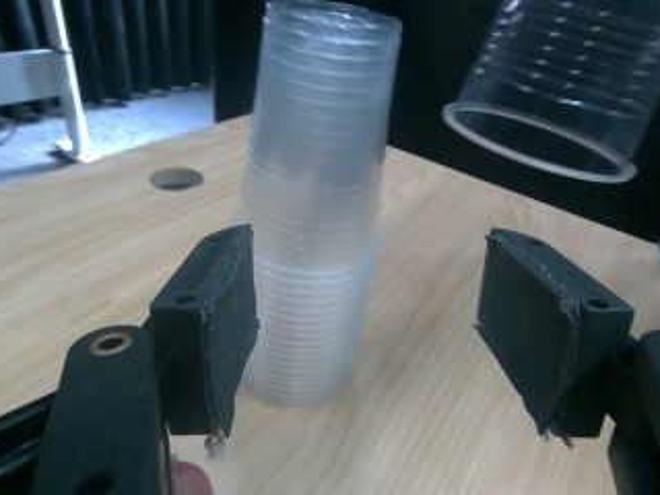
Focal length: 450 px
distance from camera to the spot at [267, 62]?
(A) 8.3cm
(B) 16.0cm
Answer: B
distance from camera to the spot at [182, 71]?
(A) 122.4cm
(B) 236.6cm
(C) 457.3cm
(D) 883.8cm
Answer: B
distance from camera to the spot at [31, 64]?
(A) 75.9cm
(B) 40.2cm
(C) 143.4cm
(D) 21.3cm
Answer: C
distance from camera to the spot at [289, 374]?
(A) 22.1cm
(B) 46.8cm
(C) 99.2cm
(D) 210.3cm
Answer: A
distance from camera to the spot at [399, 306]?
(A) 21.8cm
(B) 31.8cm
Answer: B
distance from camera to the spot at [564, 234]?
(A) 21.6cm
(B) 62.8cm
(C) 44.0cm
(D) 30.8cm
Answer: C
